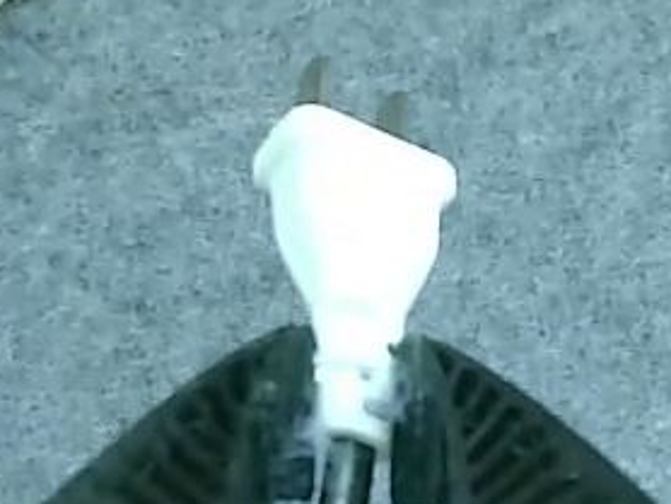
3D distance between the surface at (232, 119) and the surface at (141, 444) - 14.0 cm.
real distance the surface at (570, 63) to the surface at (416, 112) - 3.7 cm.
the surface at (66, 292) / the surface at (590, 495) distance - 16.9 cm.
distance camera to the surface at (141, 444) - 10.9 cm.
the surface at (232, 119) vs the surface at (590, 495) farther - The surface at (232, 119).
